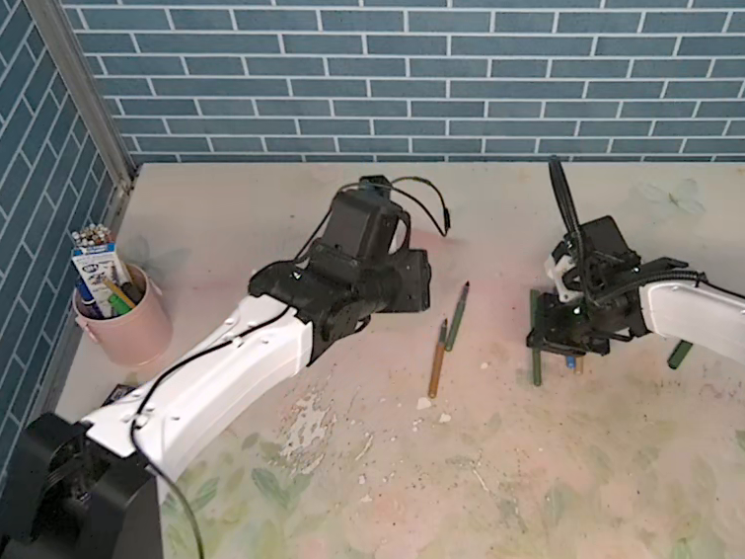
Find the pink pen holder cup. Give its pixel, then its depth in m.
(137, 336), 0.951 m
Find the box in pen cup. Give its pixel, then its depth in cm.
(102, 274), 89.1 cm
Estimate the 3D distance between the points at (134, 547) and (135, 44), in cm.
84.2
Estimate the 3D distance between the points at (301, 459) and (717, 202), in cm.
78.6
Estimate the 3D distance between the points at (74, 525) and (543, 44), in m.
0.856
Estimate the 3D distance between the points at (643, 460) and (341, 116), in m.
0.694
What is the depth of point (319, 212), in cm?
118.0
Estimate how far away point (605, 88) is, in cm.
113.8
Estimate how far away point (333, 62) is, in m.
1.105
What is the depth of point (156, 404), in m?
0.485
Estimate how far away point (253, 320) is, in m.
0.568
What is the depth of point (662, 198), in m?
1.206
